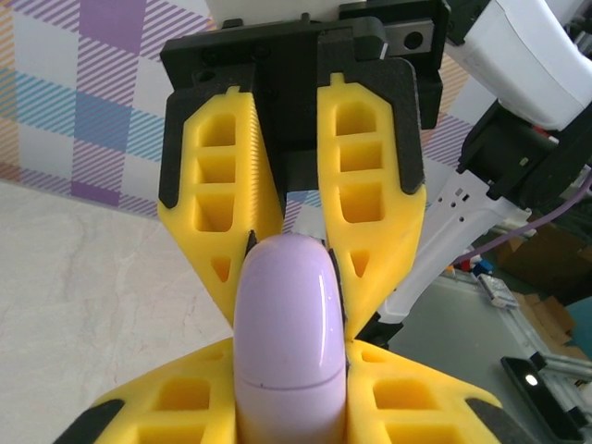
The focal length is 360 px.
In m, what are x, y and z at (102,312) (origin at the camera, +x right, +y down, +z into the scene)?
(-0.249, 0.118, 0.477)

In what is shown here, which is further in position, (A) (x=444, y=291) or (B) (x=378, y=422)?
(A) (x=444, y=291)

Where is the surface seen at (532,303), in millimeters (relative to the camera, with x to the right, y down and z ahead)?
(1032, 345, 1536)

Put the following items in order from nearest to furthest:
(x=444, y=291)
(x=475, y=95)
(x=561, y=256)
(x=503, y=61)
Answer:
(x=503, y=61), (x=475, y=95), (x=444, y=291), (x=561, y=256)

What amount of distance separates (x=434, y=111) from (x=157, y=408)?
12.8cm

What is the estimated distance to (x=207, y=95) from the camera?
0.336ft

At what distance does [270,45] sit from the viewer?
110 mm

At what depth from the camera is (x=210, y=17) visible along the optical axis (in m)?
0.544

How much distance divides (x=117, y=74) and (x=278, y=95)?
0.569 m

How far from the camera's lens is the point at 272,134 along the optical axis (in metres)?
0.131

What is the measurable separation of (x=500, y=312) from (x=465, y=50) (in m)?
0.791

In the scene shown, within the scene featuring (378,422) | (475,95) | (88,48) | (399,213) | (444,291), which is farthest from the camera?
(444,291)

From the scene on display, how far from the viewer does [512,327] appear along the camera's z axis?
31.81 inches

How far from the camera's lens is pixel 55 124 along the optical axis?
622mm

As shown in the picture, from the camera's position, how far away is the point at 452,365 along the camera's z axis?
0.641 meters

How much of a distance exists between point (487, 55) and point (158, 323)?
18.62 inches

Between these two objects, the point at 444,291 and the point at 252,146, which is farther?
the point at 444,291

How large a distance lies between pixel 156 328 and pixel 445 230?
38.6cm

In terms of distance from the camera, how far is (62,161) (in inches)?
26.01

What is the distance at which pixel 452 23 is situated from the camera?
0.205 metres

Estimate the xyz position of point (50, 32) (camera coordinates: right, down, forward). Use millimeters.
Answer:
(-362, -287, 541)

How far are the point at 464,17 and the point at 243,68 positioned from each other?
0.542 feet

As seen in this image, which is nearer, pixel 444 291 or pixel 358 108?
pixel 358 108
